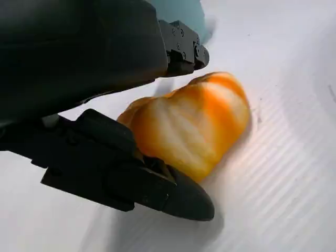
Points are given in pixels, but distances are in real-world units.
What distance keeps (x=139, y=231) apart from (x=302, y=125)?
0.396 ft

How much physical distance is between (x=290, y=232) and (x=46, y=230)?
19.6 centimetres

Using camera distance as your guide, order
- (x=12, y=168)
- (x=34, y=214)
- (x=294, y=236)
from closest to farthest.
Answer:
(x=294, y=236)
(x=34, y=214)
(x=12, y=168)

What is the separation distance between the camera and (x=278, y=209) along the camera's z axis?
101 millimetres

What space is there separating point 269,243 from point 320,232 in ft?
0.070

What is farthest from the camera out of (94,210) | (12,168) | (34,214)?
(12,168)

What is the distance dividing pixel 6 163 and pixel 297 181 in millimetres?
436

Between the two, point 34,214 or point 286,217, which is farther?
point 34,214

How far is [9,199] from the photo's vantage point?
26.6cm

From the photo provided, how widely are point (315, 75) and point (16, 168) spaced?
397mm

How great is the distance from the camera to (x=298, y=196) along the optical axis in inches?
3.93

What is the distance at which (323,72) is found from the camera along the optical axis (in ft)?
0.444

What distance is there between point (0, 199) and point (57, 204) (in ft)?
0.474

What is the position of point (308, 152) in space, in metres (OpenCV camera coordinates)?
(0.074, 0.014, 0.110)

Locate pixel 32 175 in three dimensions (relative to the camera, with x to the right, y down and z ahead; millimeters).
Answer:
(-184, 65, 273)

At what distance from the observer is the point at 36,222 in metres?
0.201

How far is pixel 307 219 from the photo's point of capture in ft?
0.304

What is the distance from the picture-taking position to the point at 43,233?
0.605 feet

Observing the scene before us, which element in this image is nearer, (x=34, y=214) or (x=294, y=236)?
(x=294, y=236)

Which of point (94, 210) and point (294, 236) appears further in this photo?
point (94, 210)

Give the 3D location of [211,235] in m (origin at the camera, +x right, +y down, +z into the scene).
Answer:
(0.022, 0.058, 0.109)

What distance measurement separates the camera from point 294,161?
0.111 meters

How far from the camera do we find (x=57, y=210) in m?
0.195
